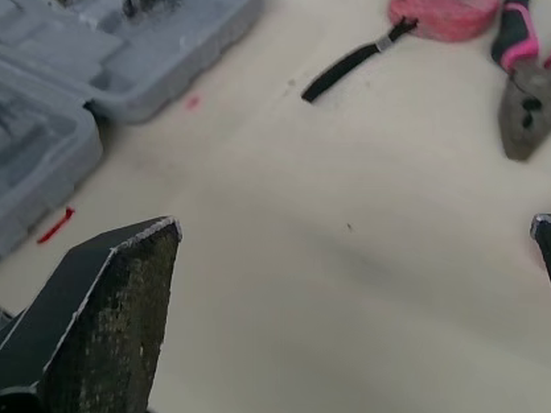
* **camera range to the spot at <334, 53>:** 0.28 m.
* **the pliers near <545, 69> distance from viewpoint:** 0.24 m.
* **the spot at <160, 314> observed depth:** 0.09 m.
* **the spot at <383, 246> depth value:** 0.21 m.
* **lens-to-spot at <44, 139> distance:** 0.25 m.
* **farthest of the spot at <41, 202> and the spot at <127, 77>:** The spot at <127, 77>.
